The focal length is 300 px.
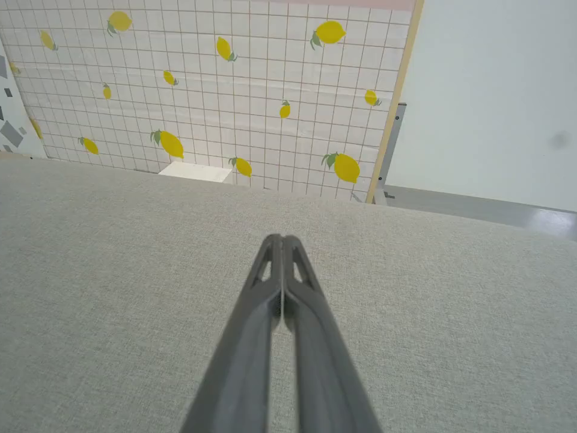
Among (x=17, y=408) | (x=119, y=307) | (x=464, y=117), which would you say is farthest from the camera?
(x=464, y=117)

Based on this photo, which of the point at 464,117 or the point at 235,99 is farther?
the point at 464,117

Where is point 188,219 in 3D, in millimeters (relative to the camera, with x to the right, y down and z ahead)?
(-125, 4, 368)

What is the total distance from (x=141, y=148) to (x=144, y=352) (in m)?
0.948

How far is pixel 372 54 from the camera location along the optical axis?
0.746 meters

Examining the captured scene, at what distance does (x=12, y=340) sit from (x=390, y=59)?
859 millimetres

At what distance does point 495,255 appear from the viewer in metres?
0.369

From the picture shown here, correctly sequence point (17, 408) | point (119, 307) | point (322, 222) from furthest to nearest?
point (322, 222), point (119, 307), point (17, 408)

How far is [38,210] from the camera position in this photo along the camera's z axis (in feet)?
1.181

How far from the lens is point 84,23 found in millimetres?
809

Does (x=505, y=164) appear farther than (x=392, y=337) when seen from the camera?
Yes

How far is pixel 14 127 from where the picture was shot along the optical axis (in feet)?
3.459

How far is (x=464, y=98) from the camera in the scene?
0.919m

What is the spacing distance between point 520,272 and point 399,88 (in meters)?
0.581

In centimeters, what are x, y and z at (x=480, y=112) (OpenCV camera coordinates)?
(58.8, -31.8, 93.3)

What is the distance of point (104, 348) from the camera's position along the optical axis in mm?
223

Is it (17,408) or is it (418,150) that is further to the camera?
(418,150)

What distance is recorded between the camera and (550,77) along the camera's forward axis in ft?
2.793

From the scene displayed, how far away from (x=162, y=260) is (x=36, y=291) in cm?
11.5

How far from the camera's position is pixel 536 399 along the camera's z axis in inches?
8.81

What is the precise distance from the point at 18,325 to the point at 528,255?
1.777ft

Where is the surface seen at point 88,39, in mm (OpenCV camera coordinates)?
(-592, -526, 831)

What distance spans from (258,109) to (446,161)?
656 mm
